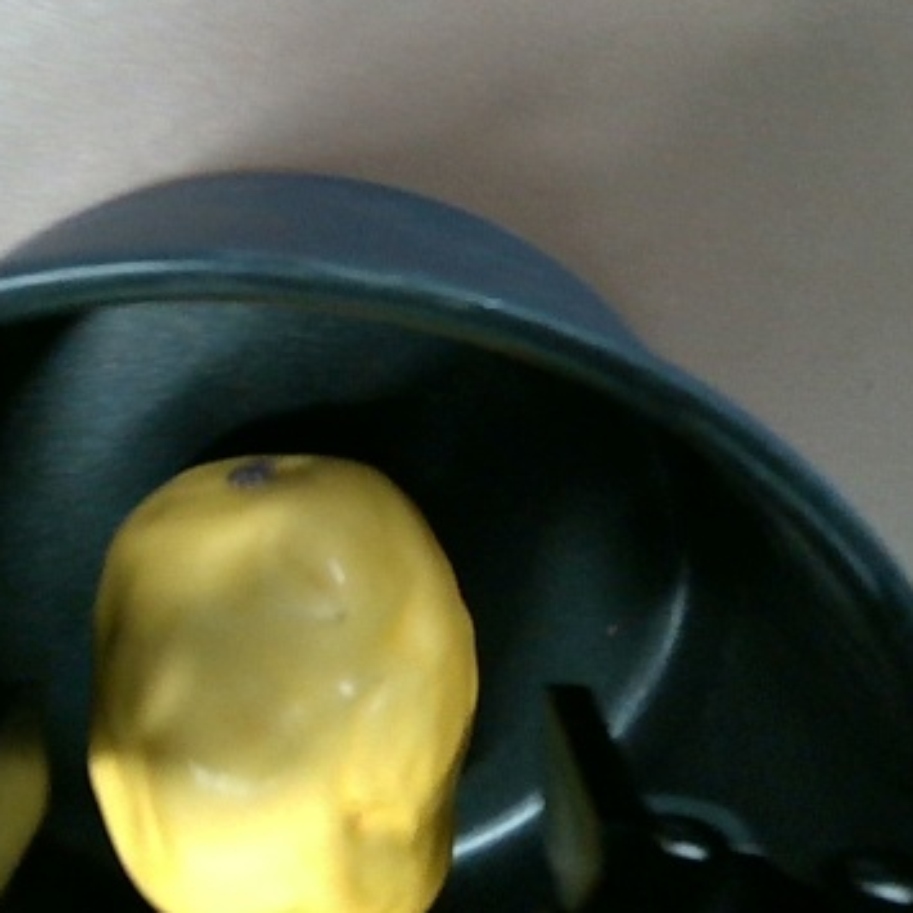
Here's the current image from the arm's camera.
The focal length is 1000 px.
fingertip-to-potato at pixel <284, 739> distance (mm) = 24
